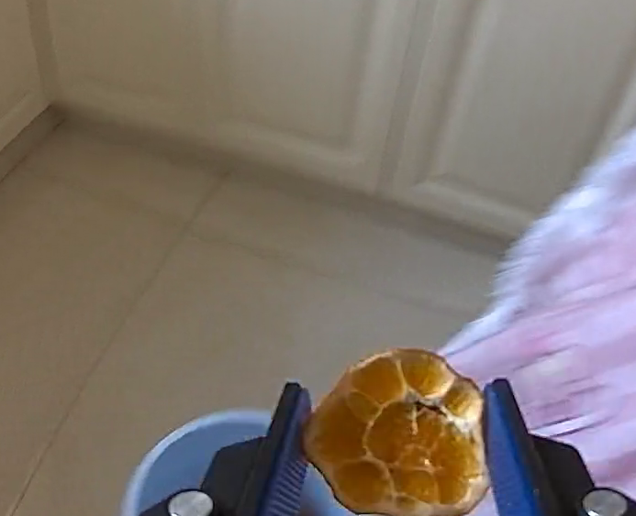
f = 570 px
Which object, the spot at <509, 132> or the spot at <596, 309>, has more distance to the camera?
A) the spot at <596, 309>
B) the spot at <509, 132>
B
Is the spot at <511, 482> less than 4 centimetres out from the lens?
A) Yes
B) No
B
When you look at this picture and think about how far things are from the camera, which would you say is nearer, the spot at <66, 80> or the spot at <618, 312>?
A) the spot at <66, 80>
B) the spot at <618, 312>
B
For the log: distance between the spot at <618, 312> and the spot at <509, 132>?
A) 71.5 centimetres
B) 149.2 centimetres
A
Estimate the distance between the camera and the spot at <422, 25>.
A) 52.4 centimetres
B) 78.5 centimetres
B
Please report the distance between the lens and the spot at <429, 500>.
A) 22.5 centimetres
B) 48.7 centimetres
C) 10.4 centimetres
C
